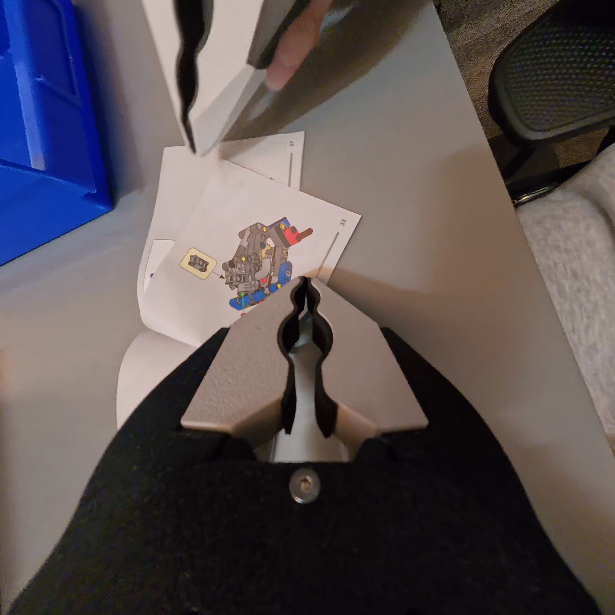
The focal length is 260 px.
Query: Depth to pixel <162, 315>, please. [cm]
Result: Approximately 17.2 cm.
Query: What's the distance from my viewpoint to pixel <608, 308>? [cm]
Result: Approximately 16.0 cm.
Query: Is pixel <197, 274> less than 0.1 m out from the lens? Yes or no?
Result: No.
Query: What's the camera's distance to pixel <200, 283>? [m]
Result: Approximately 0.167 m.
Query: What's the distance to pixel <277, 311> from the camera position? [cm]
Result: Approximately 10.6 cm.
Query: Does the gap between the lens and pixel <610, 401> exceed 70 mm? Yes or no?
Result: Yes.
